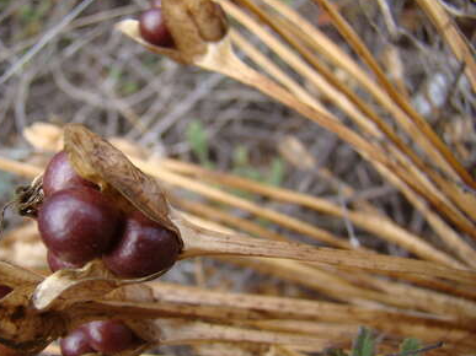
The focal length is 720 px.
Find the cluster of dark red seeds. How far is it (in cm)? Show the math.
Location: (97, 227)
Opposite edges: (44, 197), (169, 267)
Span in the image = √((169 - 44)² + (267 - 197)²) = 143 px
Real span ≈ 1.4 cm
Depth = focal length · real span / span in the image = 720 · 1.4 / 143 = 7.0 cm
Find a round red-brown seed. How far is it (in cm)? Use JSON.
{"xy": [78, 224], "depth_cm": 7.0}
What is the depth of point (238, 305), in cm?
9.9
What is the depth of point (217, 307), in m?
0.10
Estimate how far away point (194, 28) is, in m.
0.10
